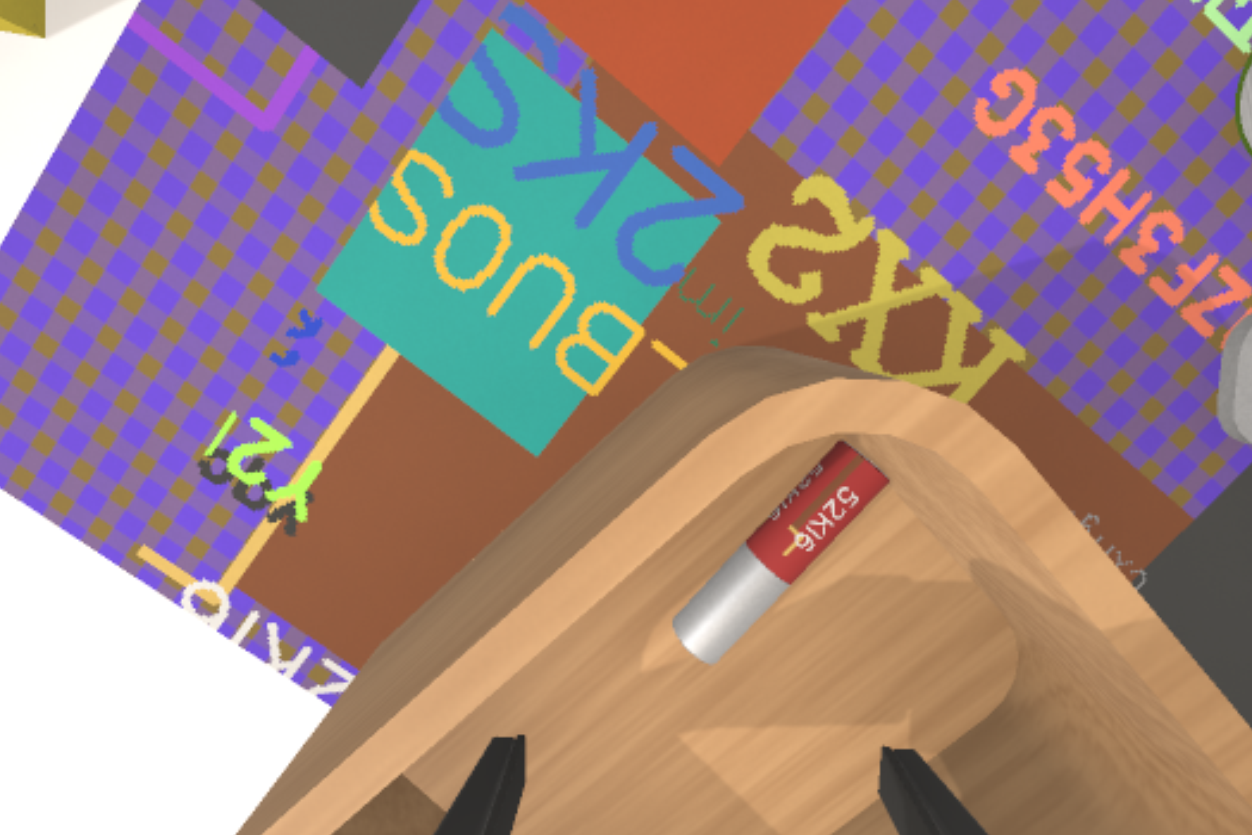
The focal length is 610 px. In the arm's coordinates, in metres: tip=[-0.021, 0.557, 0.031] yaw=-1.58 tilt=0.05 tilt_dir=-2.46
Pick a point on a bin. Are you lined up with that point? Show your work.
Bin: pixel (778, 743)
Going straight down, the gripper lands at: (697, 738)
Error right in the image ≈ 0.016 m
Error up in the image ≈ -0.001 m
Image right, in the arm's axes = (cos(yaw), sin(yaw)) = (cos(-1.58), sin(-1.58)) = (-0.009, -1.000)
Image up, in the arm's axes = (-sin(yaw), cos(yaw)) = (1.000, -0.009)
Move = error right × image right + error up × image up = 0.016 × (-0.009, -1.000) + (-0.001) × (1.000, -0.009) = (-0.001, -0.016) m
Goal = tip + move = (-0.021, 0.557) + (-0.001, -0.016) = (-0.022, 0.541) m
Distance to move = √((-0.001)² + (-0.016)²) = 0.016 m
Lined up (within 0.02 m)? 0.016 < 0.02, so yes
